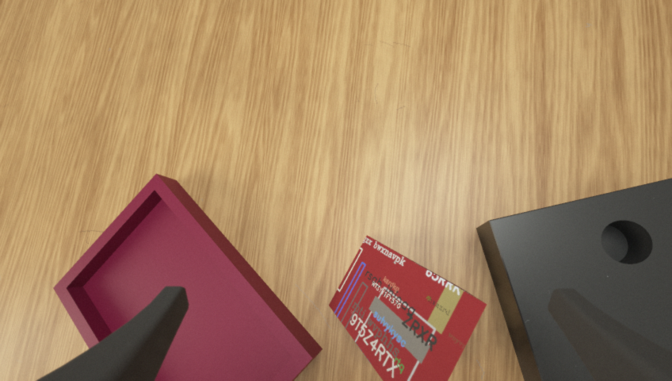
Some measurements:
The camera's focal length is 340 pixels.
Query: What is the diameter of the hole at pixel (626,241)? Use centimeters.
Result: 1.8
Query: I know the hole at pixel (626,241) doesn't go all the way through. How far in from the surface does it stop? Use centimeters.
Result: 1.7
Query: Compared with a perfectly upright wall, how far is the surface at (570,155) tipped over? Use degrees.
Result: 90
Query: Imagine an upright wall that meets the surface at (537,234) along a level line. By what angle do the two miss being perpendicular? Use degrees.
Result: 0
